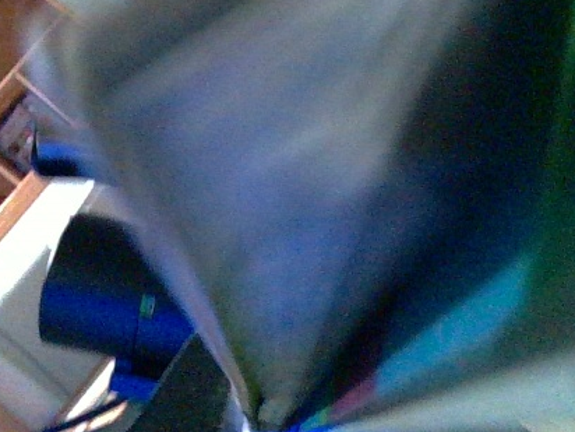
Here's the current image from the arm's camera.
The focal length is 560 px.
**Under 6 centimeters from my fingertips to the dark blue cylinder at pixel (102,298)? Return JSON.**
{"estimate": false}

